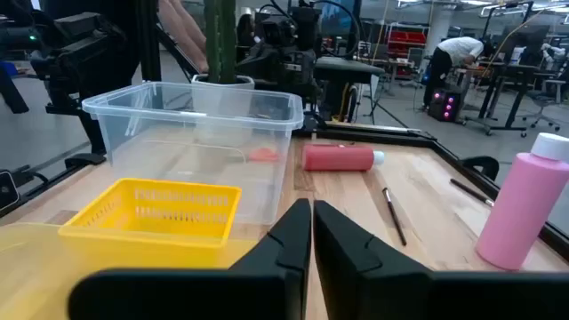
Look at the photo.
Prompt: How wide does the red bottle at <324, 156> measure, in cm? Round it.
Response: 5 centimetres

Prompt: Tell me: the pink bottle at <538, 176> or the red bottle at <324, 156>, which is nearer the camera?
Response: the pink bottle

